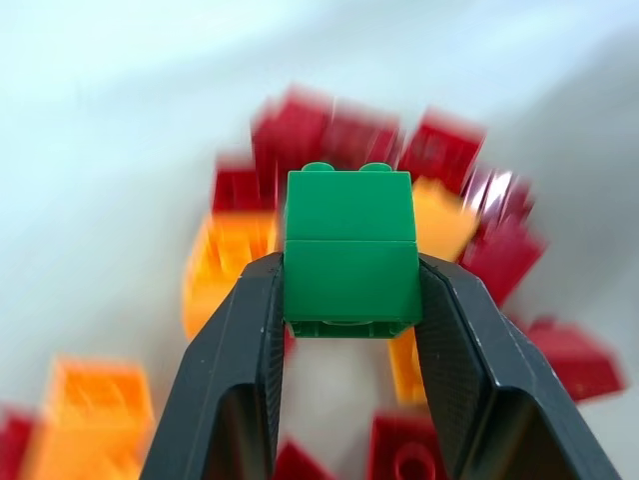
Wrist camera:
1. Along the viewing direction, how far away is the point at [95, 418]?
As far as I can tell, the point at [95, 418] is 12.6 cm from the camera.
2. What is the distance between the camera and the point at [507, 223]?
The point at [507, 223] has a depth from the camera of 16.5 cm.
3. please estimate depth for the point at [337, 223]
In this image, the depth of the point at [337, 223] is roughly 9.4 cm.
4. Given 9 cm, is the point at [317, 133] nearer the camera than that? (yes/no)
No
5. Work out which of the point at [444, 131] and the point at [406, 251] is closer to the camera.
Out of the point at [444, 131] and the point at [406, 251], closest to the camera is the point at [406, 251].
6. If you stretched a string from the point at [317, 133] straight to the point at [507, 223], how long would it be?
The direct distance between the point at [317, 133] and the point at [507, 223] works out to 9.4 cm.
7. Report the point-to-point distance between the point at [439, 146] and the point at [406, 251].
The distance of the point at [439, 146] from the point at [406, 251] is about 11.7 cm.
